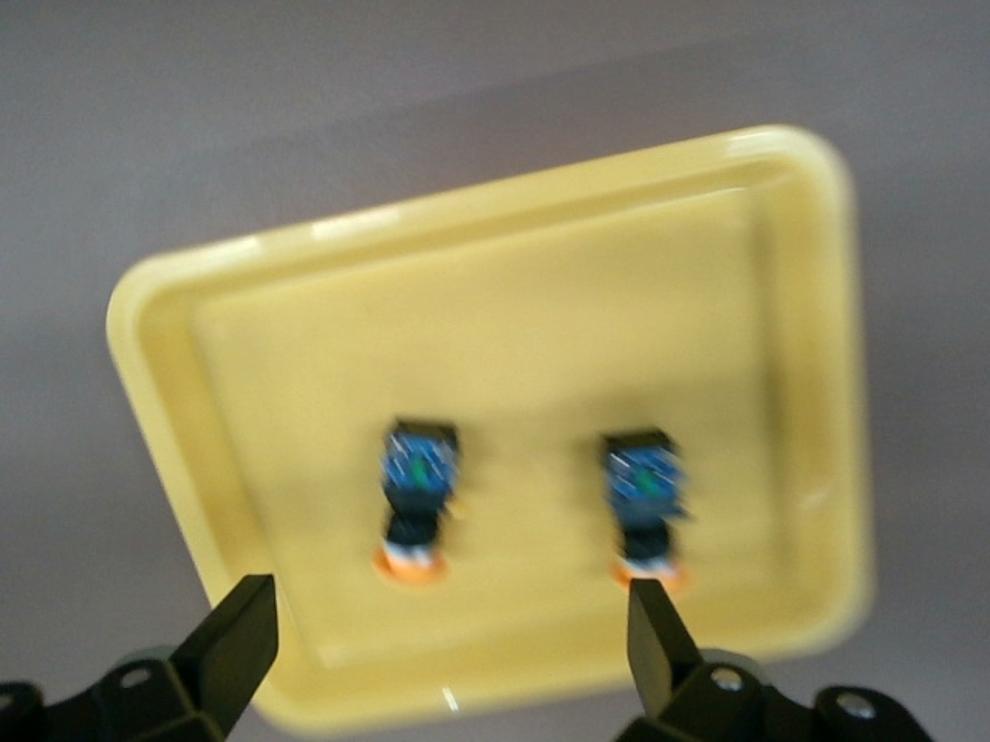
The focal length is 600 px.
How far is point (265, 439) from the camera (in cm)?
31.5
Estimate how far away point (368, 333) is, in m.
0.299
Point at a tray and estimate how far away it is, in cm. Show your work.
Position in the image: (495, 308)
Edge pixels: (176, 511), (864, 373)
Size in the image = √((864 − 176)² + (511 − 373)²) = 702 px
True size ≈ 35.6 cm
Distance from the camera = focal length × true size / size in the image = 600 × 35.6 / 702 = 30.4 cm
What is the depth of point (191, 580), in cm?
33.9
